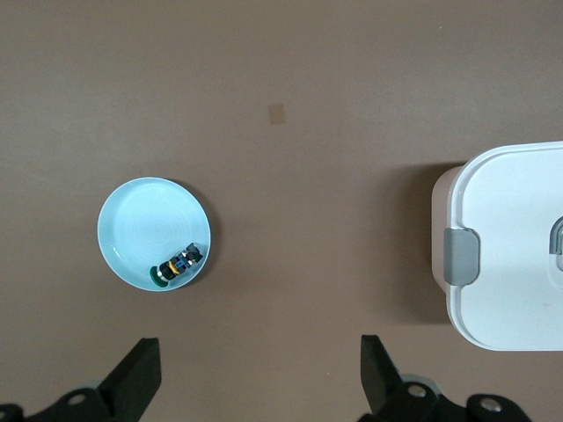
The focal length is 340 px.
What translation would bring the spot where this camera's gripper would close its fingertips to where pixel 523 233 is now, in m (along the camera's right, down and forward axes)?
(0.276, -0.042, 0.210)

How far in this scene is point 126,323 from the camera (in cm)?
58.6

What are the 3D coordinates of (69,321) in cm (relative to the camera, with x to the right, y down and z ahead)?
(-37.8, 18.7, 59.3)

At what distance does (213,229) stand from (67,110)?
0.30m

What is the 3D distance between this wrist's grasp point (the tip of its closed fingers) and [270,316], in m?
0.42

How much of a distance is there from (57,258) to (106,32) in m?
0.38

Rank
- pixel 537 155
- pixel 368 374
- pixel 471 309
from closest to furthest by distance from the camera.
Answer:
pixel 368 374 < pixel 537 155 < pixel 471 309

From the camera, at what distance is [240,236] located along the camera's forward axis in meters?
0.55

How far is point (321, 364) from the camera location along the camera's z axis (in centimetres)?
57.2

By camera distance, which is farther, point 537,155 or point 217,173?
point 217,173

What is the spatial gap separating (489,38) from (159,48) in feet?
1.59

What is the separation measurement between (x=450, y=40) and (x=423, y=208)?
24.5cm

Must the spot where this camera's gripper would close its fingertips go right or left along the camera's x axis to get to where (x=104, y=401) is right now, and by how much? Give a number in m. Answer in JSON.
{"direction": "left", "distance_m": 0.047}

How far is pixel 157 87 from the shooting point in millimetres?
524

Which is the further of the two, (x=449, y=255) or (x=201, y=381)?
(x=201, y=381)

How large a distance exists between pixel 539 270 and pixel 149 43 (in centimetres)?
60.5

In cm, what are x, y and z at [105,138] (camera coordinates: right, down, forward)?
(-28.6, -12.2, 54.1)

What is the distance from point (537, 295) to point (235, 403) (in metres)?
0.49

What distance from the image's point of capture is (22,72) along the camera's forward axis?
1.755 feet

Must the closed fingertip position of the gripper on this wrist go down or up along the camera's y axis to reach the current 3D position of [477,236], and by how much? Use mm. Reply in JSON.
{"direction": "up", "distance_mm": 37}

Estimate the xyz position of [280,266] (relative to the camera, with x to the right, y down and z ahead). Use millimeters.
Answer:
(-7, 84, 552)

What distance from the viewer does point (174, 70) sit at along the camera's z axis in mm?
519

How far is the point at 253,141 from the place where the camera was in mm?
526

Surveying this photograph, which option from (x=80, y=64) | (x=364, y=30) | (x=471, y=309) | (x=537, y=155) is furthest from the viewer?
(x=80, y=64)

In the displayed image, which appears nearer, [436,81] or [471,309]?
[471,309]

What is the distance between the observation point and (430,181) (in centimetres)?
51.6

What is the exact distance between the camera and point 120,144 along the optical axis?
54.1 centimetres
